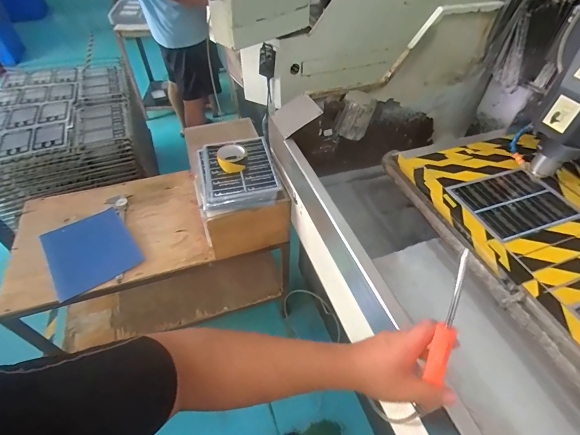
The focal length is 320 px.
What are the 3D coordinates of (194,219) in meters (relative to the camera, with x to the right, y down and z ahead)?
(-0.351, 0.006, 1.156)

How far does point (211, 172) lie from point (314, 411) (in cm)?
101.2

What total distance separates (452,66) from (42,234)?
1.484 meters

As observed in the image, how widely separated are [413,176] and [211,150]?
615 mm

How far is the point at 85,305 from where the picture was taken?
3.982 feet

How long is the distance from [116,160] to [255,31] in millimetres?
788

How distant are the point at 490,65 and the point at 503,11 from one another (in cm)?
14.9

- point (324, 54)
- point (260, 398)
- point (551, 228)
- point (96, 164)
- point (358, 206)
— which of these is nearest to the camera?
point (260, 398)

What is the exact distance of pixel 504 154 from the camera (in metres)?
0.943

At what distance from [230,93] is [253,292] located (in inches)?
70.12

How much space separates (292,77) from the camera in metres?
1.515

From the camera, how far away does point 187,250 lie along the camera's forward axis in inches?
41.66

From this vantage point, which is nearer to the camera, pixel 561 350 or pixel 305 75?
pixel 561 350

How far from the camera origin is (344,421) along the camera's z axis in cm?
119.5

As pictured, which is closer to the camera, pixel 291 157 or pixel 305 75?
pixel 291 157

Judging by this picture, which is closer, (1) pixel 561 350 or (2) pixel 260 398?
(2) pixel 260 398

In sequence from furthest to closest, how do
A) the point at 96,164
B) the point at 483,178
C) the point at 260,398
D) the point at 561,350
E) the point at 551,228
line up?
the point at 96,164, the point at 483,178, the point at 551,228, the point at 561,350, the point at 260,398

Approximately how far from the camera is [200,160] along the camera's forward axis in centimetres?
99.6

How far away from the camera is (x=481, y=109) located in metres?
1.163

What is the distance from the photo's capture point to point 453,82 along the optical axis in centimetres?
110.9

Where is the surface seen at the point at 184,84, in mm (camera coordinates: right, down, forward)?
(-619, -783, 1855)

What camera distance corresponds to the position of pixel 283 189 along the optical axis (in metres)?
0.934

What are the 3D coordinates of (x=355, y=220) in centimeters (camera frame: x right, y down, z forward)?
(22.5, 1.1, 109.5)
